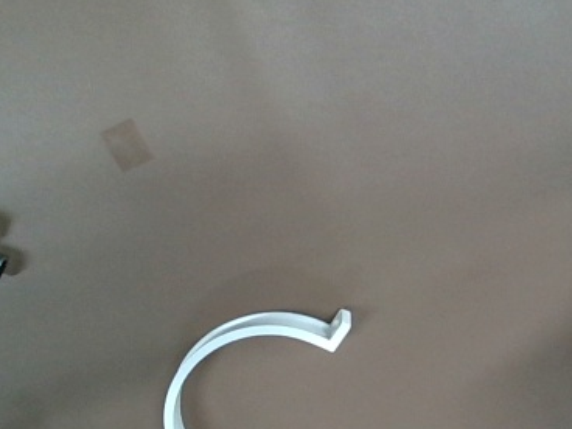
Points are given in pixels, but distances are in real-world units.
Distance (point <353, 275>, point <341, 128>) ... 107 millimetres
point <184, 98> observed depth ... 414 millimetres
point <292, 195> range from camera ... 426 millimetres
point <341, 128> observed depth ... 415 millimetres
estimated depth of point <72, 331> ... 452 millimetres
point <114, 176> depth estimate ... 427 millimetres
depth reading for point <353, 275> ... 438 millimetres
